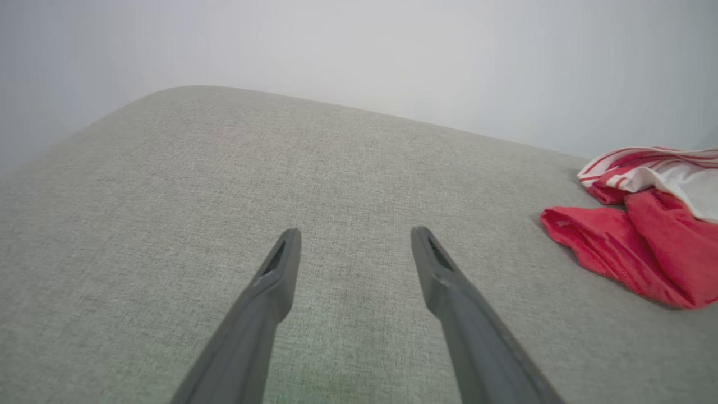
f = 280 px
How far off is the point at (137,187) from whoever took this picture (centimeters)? 21.5 cm from the camera.
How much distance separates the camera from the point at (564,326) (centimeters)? I'd say 17.2 cm.
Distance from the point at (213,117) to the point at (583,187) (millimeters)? Approximately 429 mm.
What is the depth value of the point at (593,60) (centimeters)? 47.5 cm or so.
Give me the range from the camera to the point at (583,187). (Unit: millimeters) It's roughly 307 mm from the lens.
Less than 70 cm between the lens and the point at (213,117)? yes
